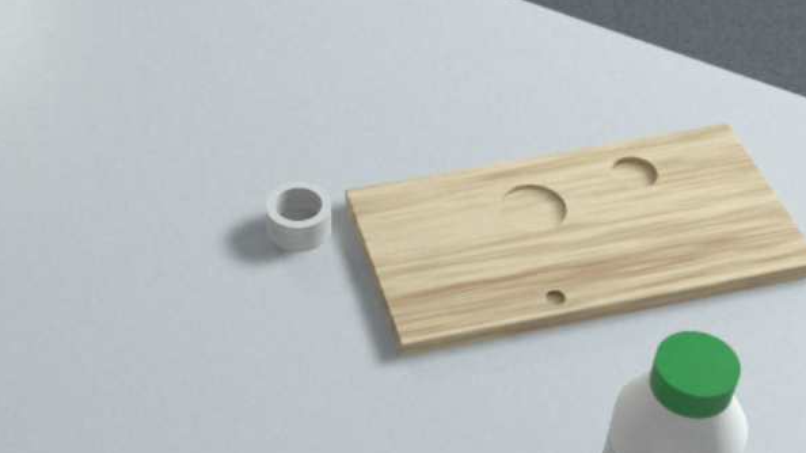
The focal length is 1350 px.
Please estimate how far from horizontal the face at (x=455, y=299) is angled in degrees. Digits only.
0

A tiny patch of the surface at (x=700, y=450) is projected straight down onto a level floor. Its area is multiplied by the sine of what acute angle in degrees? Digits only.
27

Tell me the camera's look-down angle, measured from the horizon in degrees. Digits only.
46

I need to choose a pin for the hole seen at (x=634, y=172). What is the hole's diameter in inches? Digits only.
1.0

